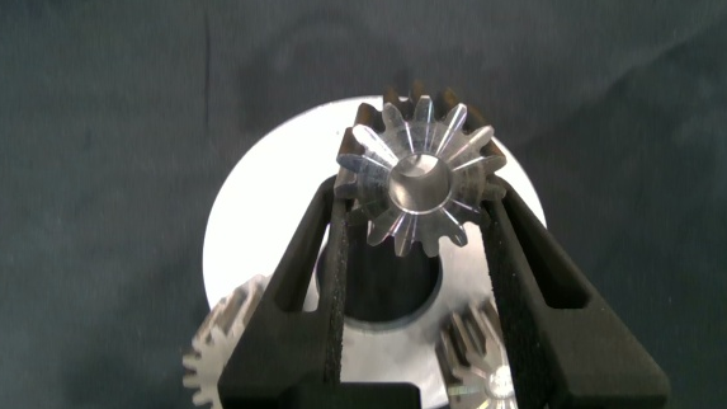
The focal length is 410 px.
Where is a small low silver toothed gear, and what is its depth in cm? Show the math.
Location: (420, 172)
Edge pixels: (364, 151), (480, 203)
Size in pixels = √((480 - 364)² + (203 - 151)²) = 127 px
Actual size ≈ 3.1 cm
Depth = focal length × actual size / size in pixels = 410 × 3.1 / 127 = 10.0 cm
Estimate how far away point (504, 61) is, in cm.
15.1
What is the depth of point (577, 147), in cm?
16.0
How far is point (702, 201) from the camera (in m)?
0.168
